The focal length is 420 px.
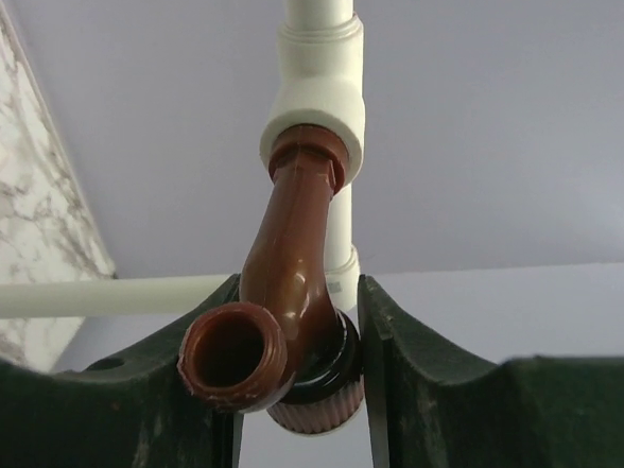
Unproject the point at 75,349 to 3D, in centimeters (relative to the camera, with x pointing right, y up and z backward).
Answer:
(-34.2, -16.7, -60.6)

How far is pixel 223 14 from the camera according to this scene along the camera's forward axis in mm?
501

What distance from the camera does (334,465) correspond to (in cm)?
46.2

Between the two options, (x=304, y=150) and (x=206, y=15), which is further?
(x=206, y=15)

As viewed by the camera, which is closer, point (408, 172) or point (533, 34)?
point (533, 34)

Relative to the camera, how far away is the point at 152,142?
0.60 meters

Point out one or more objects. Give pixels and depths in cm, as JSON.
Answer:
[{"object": "dark reddish-brown faucet", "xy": [287, 281], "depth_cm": 10.3}, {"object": "white tee", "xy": [316, 90], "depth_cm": 14.2}]

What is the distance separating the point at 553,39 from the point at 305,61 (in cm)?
49.5

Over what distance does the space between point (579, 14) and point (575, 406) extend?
1.974 feet

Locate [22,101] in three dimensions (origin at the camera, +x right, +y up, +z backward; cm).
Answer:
(-35.8, 16.4, -51.6)

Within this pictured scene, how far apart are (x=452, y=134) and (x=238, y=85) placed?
11.75 inches

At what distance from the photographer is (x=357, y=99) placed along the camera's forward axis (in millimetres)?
150

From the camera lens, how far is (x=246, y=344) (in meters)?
0.09

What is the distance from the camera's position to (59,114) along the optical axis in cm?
57.4

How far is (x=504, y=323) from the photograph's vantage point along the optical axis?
1.989 feet

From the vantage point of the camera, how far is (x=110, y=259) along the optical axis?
0.70m

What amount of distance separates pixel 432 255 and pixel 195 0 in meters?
0.50

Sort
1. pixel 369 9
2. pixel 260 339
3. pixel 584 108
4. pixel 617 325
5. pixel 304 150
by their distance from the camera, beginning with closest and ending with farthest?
pixel 260 339 → pixel 304 150 → pixel 369 9 → pixel 584 108 → pixel 617 325
